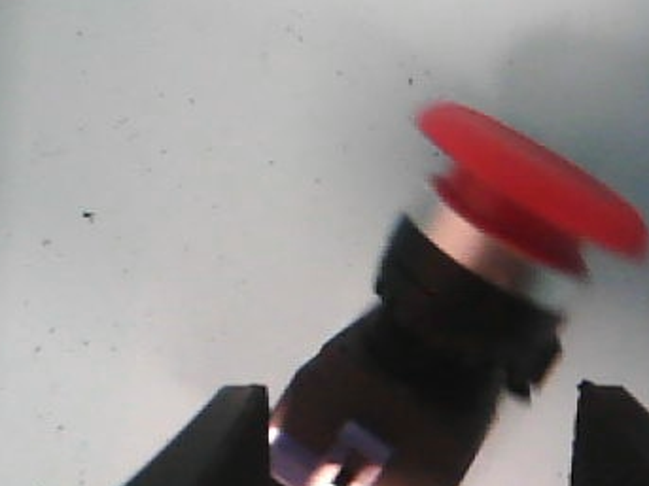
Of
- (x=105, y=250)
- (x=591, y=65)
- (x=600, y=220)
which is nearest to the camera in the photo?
(x=600, y=220)

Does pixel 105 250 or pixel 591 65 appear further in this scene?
pixel 105 250

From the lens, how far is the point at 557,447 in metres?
0.172

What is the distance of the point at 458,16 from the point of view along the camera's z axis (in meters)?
0.175

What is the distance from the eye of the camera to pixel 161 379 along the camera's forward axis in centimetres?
19.6

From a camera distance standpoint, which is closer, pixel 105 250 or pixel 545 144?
pixel 545 144

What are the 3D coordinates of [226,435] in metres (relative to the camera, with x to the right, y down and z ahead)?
(-0.010, 0.020, 0.099)

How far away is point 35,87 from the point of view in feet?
0.676

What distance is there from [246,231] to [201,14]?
1.78 inches

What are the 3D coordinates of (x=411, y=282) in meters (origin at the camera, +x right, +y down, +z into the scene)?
(0.014, 0.006, 0.147)

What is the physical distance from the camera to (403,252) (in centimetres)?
15.1

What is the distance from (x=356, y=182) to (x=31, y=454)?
0.092m

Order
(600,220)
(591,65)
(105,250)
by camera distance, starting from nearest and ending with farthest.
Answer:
(600,220)
(591,65)
(105,250)

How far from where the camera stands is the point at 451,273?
143mm

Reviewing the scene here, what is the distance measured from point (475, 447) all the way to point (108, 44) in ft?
0.376

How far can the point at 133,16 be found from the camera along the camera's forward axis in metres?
0.198

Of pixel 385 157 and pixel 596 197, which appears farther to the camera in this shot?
pixel 385 157

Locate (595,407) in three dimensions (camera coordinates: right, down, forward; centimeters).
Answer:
(3.2, 1.9, 10.7)

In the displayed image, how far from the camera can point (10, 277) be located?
207mm

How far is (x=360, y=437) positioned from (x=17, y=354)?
98mm

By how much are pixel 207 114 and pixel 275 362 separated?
0.052 metres

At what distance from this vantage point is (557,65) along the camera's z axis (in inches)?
6.80
